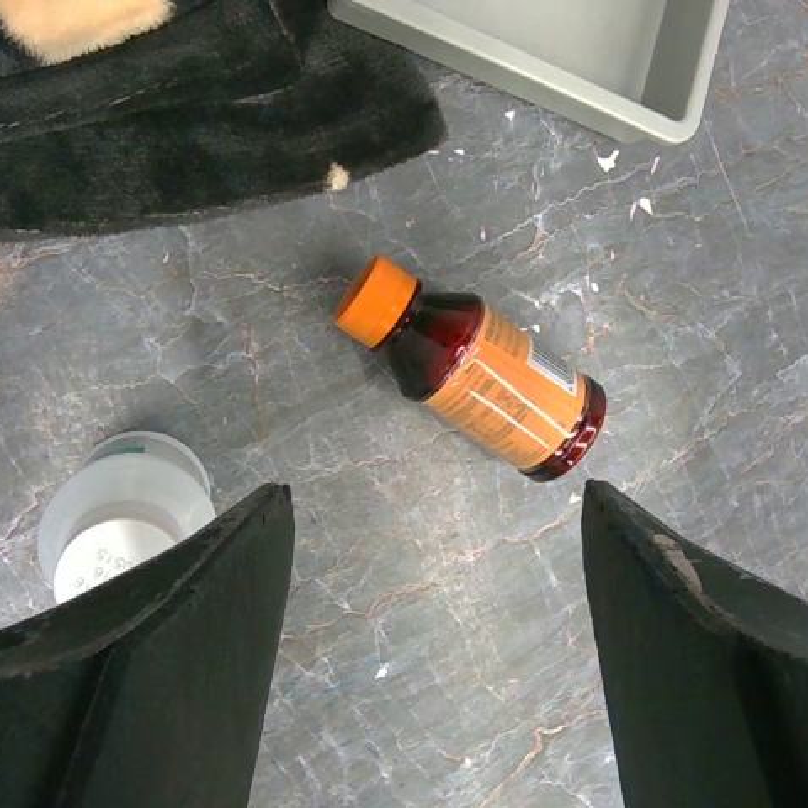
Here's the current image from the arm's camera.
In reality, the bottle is 0.041 m wide.
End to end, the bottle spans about 0.100 m.
